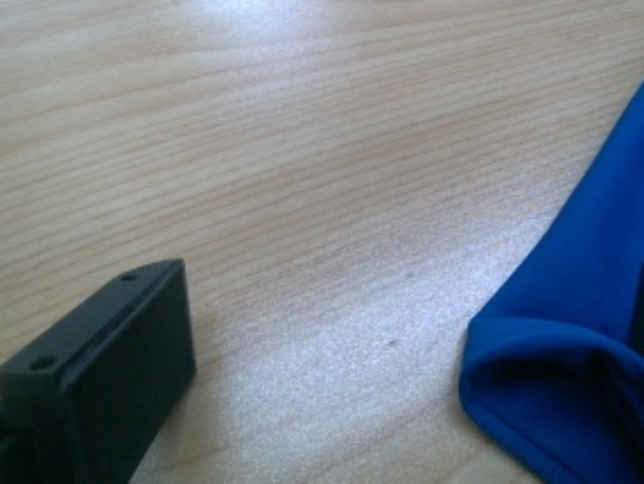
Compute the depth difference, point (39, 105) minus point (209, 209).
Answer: 0.8in
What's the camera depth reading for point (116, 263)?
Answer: 4.5in
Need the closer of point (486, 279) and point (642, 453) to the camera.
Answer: Point (642, 453)
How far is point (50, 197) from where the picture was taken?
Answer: 4.9in
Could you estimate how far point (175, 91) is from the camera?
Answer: 5.5in
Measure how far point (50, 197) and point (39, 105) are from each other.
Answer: 1.3in
